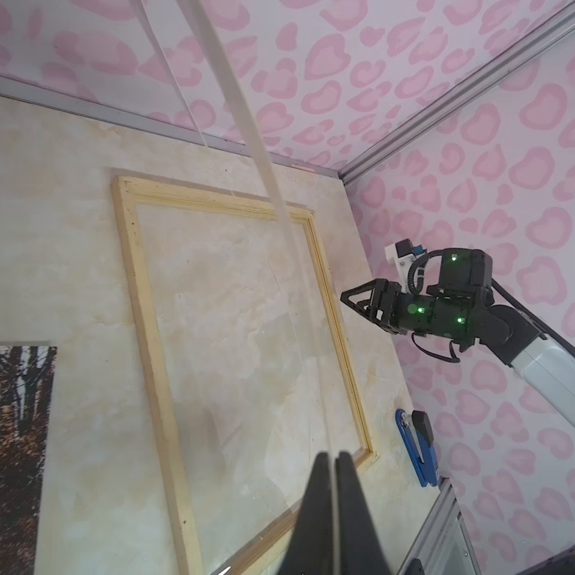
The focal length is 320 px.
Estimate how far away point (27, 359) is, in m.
0.274
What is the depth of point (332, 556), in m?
0.061
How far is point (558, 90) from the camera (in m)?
0.569
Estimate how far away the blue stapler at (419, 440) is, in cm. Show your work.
Physical size ≈ 14.2 cm
Endpoints: (410, 415), (437, 485)
Apparent size = √((437 − 410)² + (485 − 415)²) = 75 px
Depth = focal length × physical size / apparent size = 320 × 14.2 / 75 = 60.6 cm
